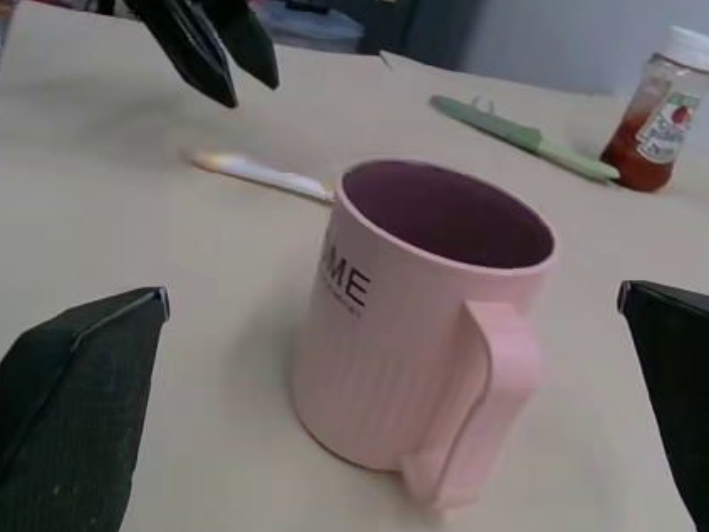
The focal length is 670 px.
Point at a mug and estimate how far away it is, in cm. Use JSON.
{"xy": [423, 312], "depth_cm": 20.5}
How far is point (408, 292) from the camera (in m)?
0.203
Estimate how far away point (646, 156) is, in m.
0.610
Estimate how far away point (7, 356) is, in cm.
7.0
